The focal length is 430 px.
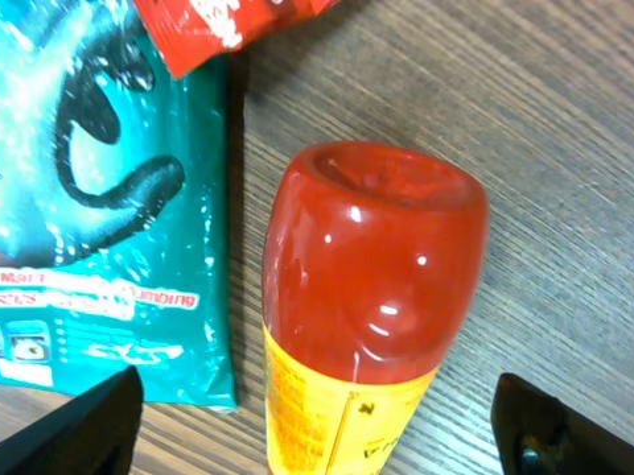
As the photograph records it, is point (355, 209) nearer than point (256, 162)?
Yes

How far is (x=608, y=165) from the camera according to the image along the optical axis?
0.466 ft

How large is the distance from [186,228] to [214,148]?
0.097 feet

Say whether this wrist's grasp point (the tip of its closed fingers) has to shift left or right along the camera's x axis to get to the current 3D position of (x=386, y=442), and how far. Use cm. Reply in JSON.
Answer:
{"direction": "right", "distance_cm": 2.2}

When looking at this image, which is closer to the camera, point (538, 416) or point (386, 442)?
point (538, 416)

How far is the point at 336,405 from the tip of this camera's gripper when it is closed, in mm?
25

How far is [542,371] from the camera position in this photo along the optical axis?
0.17 metres

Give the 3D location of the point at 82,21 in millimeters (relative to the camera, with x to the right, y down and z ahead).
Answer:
(-70, -65, 127)

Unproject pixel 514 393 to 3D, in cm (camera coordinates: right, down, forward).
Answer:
(3.9, 3.1, 8.5)

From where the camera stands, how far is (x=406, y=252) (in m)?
0.10

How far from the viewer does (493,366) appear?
0.18 meters

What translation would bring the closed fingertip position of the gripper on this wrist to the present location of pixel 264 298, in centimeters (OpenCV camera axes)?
(-1.5, -1.7, 2.8)

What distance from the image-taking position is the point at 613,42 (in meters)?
0.13

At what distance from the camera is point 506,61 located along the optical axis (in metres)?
0.13

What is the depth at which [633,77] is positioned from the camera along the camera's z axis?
5.18 inches

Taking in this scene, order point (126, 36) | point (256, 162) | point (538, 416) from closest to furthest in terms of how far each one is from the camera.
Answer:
point (538, 416) < point (126, 36) < point (256, 162)

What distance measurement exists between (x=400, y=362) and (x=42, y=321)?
0.14m

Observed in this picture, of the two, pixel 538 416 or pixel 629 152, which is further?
pixel 629 152

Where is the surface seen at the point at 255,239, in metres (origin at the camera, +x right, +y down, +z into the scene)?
(-0.024, 0.001, 0.166)

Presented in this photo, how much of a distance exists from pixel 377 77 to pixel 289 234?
65mm

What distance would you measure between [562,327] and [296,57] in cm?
14.2

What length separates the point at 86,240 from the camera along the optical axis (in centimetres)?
15.4

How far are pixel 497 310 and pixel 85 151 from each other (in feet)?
0.53

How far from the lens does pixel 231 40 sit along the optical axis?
0.12m

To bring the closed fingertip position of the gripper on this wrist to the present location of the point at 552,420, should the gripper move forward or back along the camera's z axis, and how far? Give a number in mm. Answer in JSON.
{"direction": "back", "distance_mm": 23}

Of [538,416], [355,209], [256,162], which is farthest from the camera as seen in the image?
[256,162]

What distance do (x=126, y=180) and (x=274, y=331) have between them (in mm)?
74
